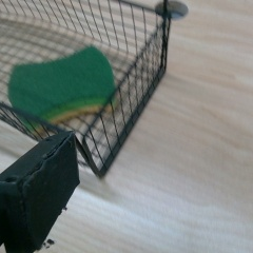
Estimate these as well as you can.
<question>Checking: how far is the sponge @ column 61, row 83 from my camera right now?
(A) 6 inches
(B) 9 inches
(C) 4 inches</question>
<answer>(B) 9 inches</answer>
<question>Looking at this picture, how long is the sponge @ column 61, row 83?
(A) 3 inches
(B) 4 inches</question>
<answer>(B) 4 inches</answer>
